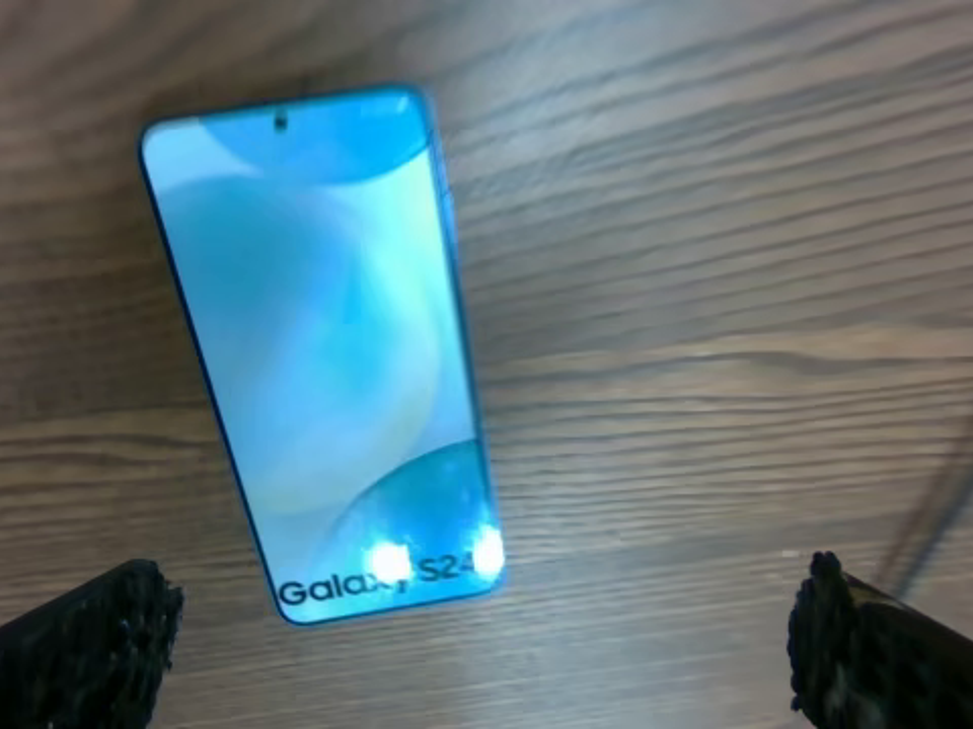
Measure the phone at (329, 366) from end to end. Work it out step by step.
Real size ~ 15.4 cm
Edges: (280, 103), (375, 612)
Size in pixels = sqrt((375 - 280)**2 + (612 - 103)**2) = 518 px
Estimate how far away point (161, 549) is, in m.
0.209
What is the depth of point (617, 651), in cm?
24.2
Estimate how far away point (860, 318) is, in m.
0.208
